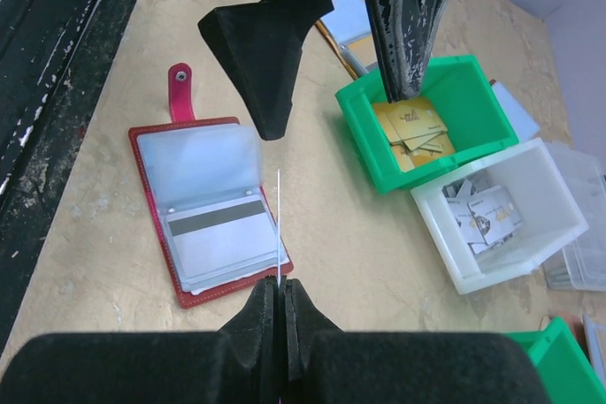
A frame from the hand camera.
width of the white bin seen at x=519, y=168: 12.1 cm
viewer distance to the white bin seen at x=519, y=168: 47.5 cm
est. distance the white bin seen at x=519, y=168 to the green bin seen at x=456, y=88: 12.7 cm
